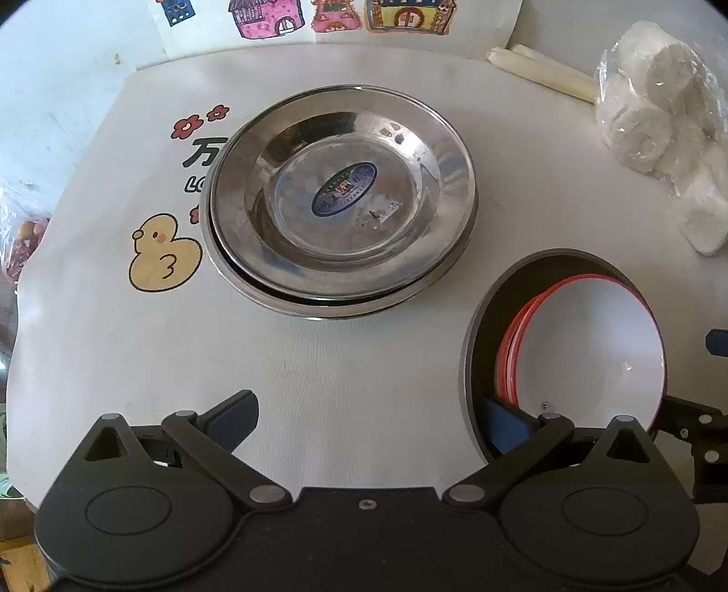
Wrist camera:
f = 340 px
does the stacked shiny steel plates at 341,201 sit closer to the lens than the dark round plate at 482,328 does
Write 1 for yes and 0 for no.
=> 0
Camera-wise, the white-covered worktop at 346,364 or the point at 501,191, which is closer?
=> The white-covered worktop at 346,364 is closest.
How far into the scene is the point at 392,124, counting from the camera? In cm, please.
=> I'd say 20.4cm.
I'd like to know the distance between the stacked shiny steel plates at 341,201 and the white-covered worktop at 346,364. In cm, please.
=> It's about 10.0cm.
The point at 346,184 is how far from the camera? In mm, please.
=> I'd say 207mm.
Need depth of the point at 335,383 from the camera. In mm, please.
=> It's about 184mm away.
